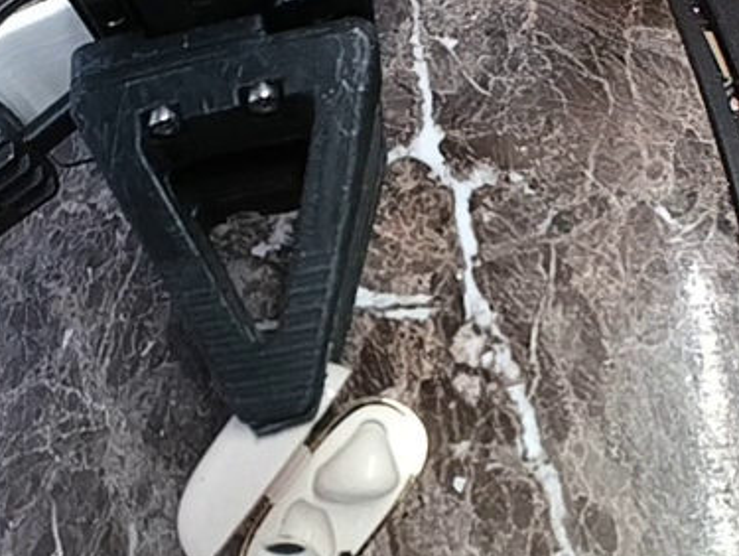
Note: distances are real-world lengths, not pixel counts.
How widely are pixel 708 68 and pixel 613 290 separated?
110 mm

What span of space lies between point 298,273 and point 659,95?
18.7 cm

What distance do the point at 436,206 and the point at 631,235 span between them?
71 mm

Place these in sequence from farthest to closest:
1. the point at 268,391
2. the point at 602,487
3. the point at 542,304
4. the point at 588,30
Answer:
the point at 588,30
the point at 542,304
the point at 602,487
the point at 268,391

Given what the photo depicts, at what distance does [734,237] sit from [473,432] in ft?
0.364

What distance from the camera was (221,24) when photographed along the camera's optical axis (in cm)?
13.1

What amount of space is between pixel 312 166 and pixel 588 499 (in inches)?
5.05

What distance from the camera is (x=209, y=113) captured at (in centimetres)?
12.9

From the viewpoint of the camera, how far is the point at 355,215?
0.129m

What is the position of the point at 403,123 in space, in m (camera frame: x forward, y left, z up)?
(0.267, -0.014, 0.062)

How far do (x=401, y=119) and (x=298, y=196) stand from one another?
0.118m

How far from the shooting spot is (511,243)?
230 mm

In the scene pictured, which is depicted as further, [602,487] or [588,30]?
[588,30]

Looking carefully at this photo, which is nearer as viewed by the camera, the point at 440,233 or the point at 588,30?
the point at 440,233

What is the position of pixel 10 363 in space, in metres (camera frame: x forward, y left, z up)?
(0.256, 0.150, -0.038)

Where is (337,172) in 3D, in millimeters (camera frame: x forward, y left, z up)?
(128, 6, 20)

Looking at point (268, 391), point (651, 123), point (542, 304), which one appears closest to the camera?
point (268, 391)

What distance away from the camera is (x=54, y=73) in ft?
0.509

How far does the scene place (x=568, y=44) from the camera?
0.266 m

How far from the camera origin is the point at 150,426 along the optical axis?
0.749 ft

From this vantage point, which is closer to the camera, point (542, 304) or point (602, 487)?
point (602, 487)

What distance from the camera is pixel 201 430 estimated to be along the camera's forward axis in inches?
8.79

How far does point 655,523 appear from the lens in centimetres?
17.7
